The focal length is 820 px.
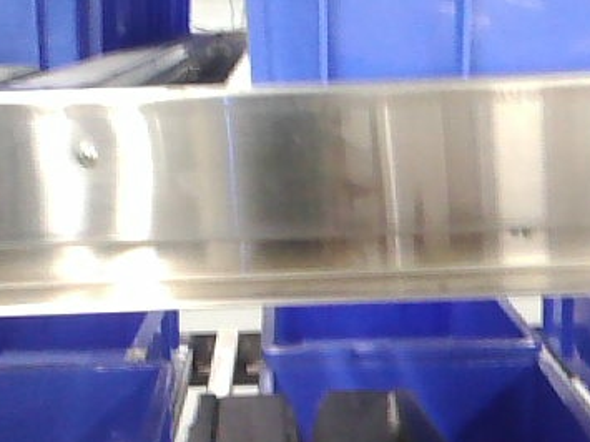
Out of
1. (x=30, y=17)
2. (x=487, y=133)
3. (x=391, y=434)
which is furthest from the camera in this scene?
(x=30, y=17)

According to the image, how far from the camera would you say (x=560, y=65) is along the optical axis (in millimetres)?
374

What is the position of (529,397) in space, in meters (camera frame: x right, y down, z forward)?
(0.263, 0.199, 0.923)

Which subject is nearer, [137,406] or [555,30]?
[555,30]

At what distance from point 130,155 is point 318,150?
8.5cm

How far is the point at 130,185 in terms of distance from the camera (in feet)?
1.18

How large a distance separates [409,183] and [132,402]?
67.3 centimetres

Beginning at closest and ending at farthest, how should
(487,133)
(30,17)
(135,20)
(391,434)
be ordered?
(391,434), (487,133), (30,17), (135,20)

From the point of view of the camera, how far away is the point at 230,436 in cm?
10.4

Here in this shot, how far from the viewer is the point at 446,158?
1.087ft

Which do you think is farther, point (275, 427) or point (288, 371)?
point (288, 371)

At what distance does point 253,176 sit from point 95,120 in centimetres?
7.3

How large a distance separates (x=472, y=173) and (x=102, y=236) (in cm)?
16.4

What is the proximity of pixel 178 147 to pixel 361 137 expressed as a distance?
0.08 meters

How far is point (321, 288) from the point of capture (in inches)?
14.23

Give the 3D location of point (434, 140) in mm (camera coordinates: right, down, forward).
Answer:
(56, -32, 328)

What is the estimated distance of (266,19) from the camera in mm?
372

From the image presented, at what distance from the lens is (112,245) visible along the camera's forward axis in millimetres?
370

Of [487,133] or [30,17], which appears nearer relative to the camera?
[487,133]

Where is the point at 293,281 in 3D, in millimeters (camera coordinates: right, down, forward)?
(-1, 26, 356)

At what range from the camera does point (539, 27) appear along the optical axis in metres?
0.37

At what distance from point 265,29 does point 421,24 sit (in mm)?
70

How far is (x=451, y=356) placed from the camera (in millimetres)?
945
